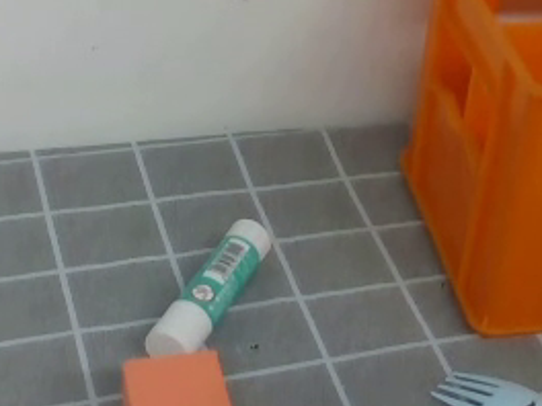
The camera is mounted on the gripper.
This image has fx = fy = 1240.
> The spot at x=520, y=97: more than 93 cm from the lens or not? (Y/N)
N
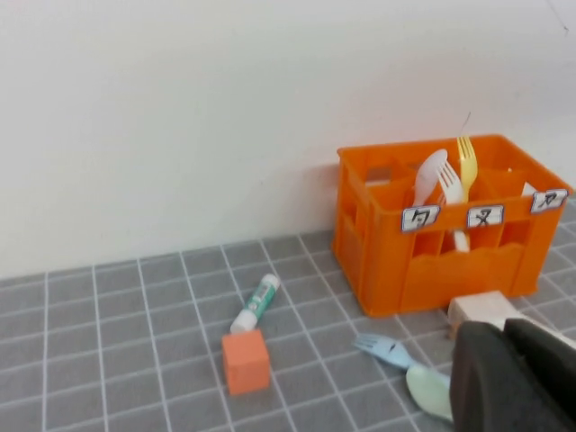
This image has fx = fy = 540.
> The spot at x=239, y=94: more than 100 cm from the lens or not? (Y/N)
N
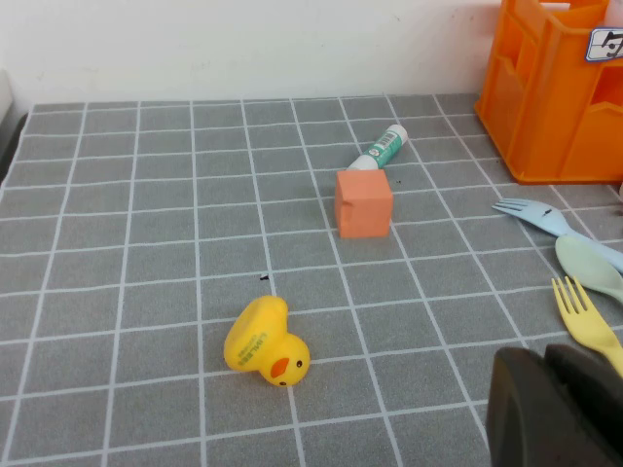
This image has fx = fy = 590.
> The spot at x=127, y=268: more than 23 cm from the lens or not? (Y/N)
Y
